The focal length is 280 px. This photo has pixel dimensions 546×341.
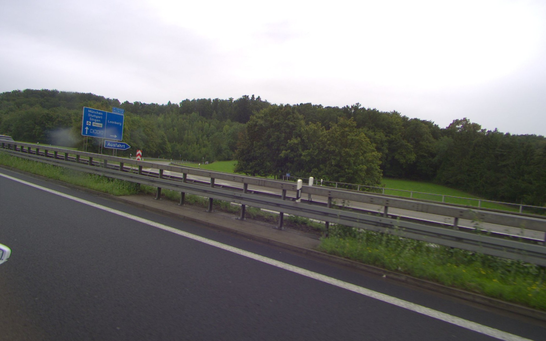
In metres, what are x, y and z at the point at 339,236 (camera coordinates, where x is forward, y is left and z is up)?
(6.88, -1.61, -1.38)

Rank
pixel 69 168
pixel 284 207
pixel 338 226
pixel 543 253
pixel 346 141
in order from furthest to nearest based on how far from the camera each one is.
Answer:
pixel 346 141 → pixel 69 168 → pixel 284 207 → pixel 338 226 → pixel 543 253

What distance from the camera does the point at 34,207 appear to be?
701 cm

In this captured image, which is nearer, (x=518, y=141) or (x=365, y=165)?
(x=365, y=165)

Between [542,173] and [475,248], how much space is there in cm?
8397

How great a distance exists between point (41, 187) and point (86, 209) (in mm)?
5018

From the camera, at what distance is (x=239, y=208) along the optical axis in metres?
9.39

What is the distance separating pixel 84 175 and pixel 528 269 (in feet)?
51.3

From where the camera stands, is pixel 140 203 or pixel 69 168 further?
pixel 69 168

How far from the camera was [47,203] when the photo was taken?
7.71m

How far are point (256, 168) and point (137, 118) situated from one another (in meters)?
57.9

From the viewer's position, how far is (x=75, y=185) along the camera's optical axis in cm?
1194

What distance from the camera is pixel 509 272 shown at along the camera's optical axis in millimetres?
4854

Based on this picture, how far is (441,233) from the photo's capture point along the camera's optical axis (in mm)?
5368

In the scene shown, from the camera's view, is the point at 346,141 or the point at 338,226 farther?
the point at 346,141

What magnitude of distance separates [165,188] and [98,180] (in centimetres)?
440

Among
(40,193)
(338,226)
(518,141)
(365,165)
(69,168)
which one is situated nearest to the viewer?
(338,226)

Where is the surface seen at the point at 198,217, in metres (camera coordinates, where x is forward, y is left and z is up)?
(8.09, 2.20, -1.10)

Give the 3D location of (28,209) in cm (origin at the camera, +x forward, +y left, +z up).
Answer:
(658, 577, -72)

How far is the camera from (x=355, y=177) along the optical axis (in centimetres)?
2723

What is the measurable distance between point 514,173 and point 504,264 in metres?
88.8

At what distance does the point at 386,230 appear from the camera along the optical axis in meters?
5.86

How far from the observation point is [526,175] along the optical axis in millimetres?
67643
